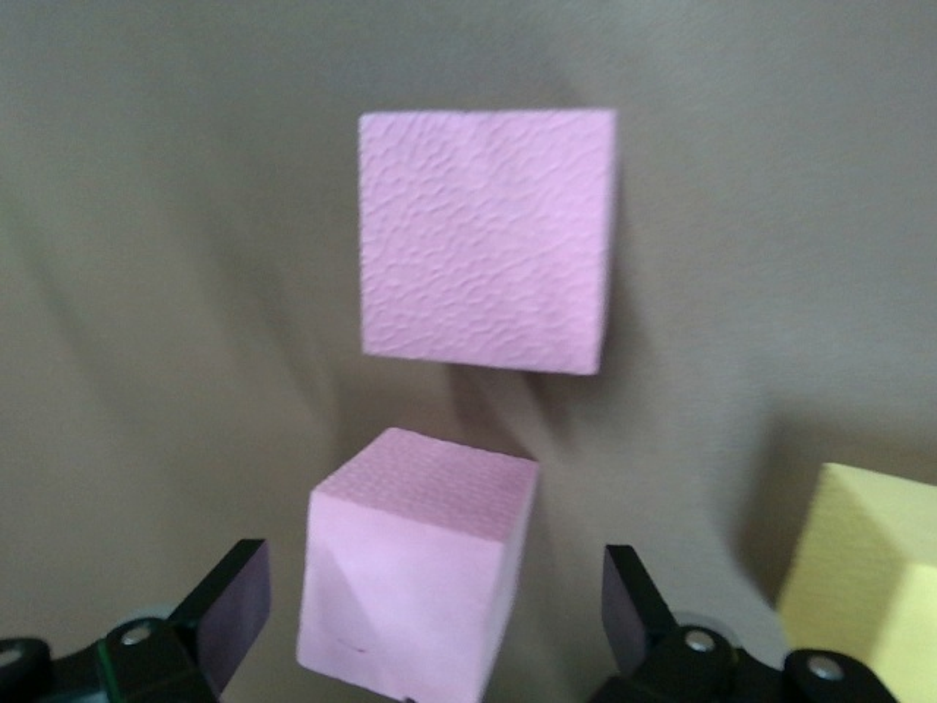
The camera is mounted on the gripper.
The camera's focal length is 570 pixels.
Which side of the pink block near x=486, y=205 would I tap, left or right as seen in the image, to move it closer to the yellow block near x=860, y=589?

Left

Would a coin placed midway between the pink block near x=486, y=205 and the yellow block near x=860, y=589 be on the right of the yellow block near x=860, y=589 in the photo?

No

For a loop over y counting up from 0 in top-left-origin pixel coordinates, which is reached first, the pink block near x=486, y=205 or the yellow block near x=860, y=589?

The pink block

